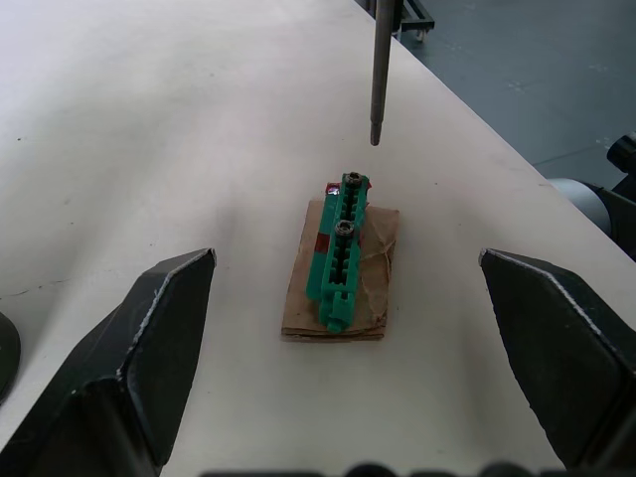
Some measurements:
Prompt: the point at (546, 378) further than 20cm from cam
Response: No.

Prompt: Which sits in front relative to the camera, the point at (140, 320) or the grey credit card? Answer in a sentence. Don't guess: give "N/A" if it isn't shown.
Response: N/A

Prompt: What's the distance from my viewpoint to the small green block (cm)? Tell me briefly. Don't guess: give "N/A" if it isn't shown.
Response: Close to 10.7cm.

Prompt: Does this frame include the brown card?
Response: Yes.

